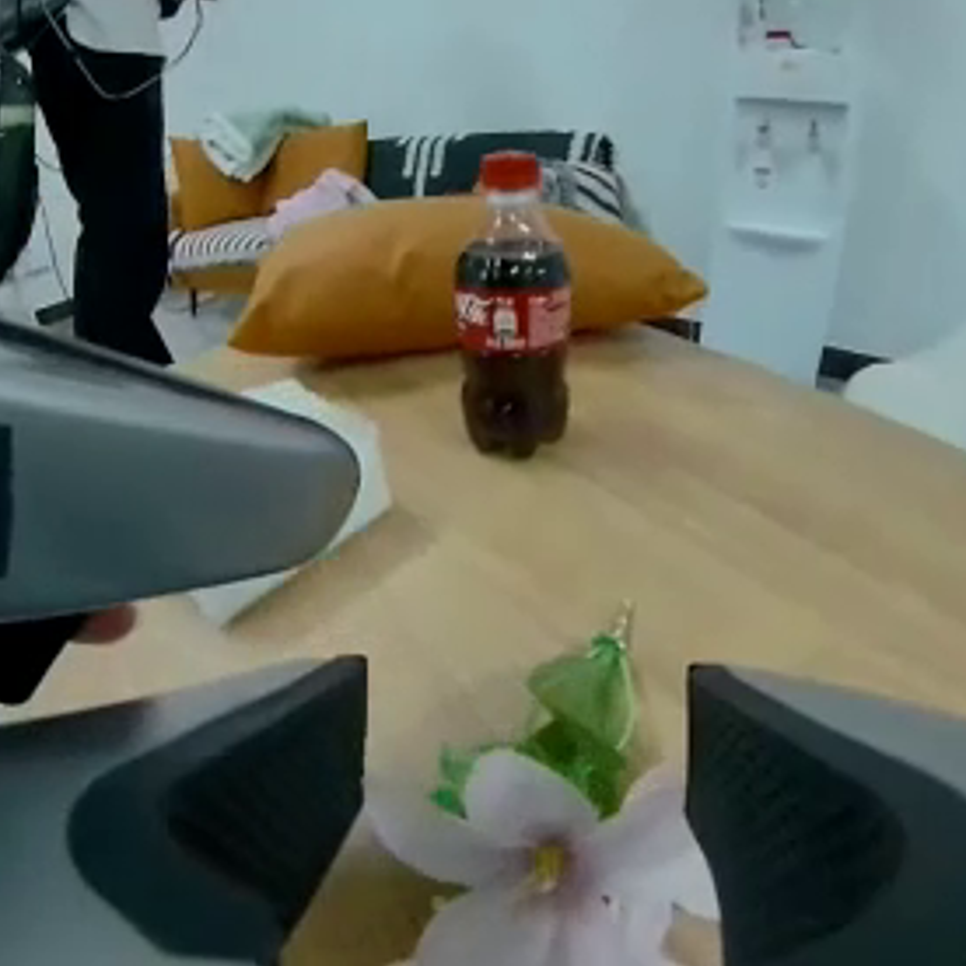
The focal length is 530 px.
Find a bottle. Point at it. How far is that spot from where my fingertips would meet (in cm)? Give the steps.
Where the fingertips would meet: at (492, 659), depth ≈ 10.7 cm
Bottle: at (516, 306), depth ≈ 24.4 cm
Ahead = object depth - fingertip depth = 24.4 - 10.7 = 13.7 cm
Right of the fingertips ≈ 0.3 cm
Down from the fingertips ≈ -10.2 cm
Straight-line distance = sqrt(ahead^2 + right^2 + down^2) = sqrt(13.7^2 + 0.3^2 + (-10.2)^2) = 17.1 cm
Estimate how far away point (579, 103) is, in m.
1.472
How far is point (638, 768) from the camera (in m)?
0.143
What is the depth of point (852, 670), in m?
0.166
